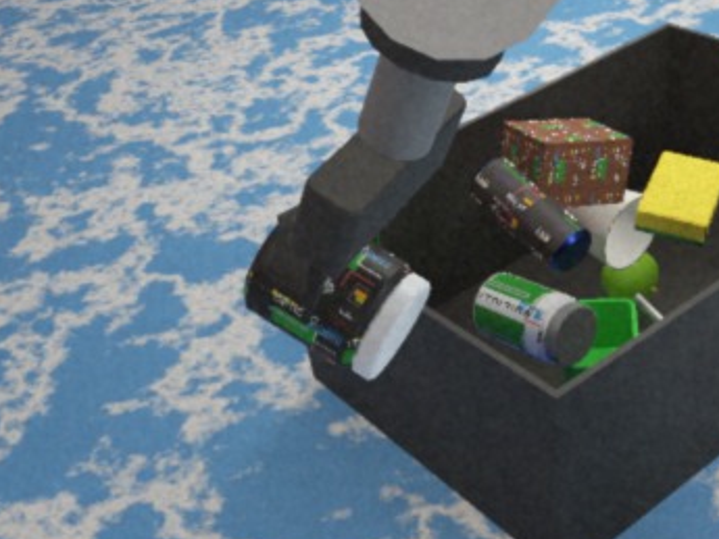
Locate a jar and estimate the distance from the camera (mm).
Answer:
(534, 319), 1015 mm

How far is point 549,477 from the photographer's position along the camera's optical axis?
0.850 metres

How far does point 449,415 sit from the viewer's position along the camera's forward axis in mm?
951

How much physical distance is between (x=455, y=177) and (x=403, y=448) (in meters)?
0.322

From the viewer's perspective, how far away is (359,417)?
44.39 inches

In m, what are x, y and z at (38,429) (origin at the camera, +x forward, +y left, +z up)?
(1.190, 0.363, -0.183)

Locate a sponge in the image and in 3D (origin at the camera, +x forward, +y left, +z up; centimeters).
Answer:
(682, 198), at (108.4, -34.0, 7.4)

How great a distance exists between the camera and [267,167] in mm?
1625

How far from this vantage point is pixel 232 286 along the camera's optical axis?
4.501 ft

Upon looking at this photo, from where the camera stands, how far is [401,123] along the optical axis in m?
0.557

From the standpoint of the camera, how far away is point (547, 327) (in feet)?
3.297

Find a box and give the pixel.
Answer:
(569,159)

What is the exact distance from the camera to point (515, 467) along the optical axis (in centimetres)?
89.0

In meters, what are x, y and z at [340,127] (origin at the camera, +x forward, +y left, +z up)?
(1.700, 0.029, 0.228)
